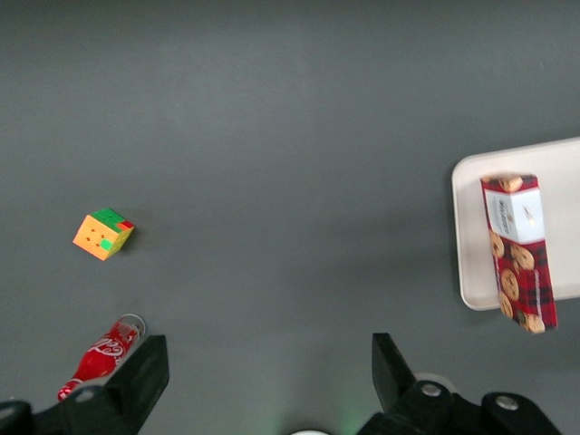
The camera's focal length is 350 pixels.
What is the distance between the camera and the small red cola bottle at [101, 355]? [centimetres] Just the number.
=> 52.0
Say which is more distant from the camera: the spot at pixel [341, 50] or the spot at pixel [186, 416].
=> spot at pixel [186, 416]
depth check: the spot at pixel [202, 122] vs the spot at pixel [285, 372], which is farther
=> spot at pixel [285, 372]
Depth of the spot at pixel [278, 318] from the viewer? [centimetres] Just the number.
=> 63.5
